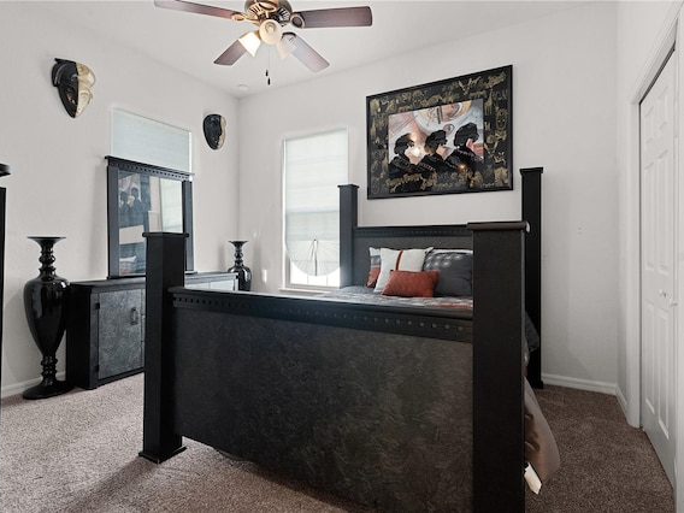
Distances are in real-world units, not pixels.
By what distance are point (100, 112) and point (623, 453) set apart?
4576 mm

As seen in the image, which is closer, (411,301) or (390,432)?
(390,432)

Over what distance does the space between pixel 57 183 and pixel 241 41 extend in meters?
2.00

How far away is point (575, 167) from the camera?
324 cm

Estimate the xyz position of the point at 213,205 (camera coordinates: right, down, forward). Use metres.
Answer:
(-1.53, -0.61, 4.75)

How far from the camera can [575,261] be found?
10.6ft

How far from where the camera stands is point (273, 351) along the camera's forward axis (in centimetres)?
168

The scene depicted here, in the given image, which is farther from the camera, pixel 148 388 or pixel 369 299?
pixel 369 299

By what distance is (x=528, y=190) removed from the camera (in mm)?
3256

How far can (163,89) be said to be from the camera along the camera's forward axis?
163 inches

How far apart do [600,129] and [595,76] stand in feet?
1.40

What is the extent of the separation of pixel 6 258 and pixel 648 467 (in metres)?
4.23

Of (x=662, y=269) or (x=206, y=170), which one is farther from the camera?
(x=206, y=170)

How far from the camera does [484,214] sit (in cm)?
358

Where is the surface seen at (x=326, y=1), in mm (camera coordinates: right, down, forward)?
(-120, -2007, 3149)

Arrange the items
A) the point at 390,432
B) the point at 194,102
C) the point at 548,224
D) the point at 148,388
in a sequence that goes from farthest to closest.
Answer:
1. the point at 194,102
2. the point at 548,224
3. the point at 148,388
4. the point at 390,432

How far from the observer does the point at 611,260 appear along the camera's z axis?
311 centimetres

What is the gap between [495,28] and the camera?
354 centimetres

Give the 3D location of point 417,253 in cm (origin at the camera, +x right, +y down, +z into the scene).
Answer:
(64, -3, 344)

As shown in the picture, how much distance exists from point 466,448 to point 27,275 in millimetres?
3388

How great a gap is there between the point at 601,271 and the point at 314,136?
10.3ft

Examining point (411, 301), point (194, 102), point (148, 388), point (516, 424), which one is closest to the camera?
point (516, 424)

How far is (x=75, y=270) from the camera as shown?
3371 millimetres
